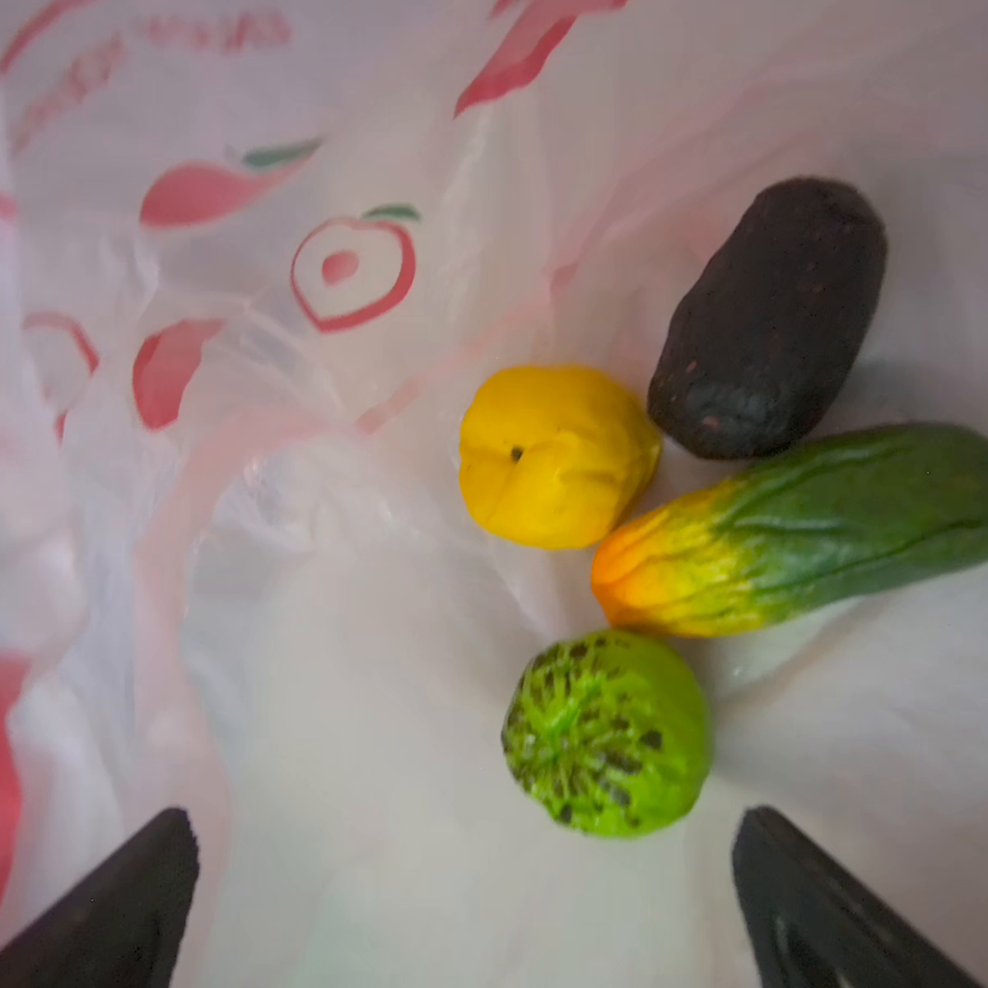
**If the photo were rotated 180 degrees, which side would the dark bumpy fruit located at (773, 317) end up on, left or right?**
left

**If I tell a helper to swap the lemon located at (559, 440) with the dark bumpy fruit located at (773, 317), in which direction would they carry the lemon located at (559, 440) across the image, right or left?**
right

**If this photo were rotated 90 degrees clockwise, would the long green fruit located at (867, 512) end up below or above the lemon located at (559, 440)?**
below

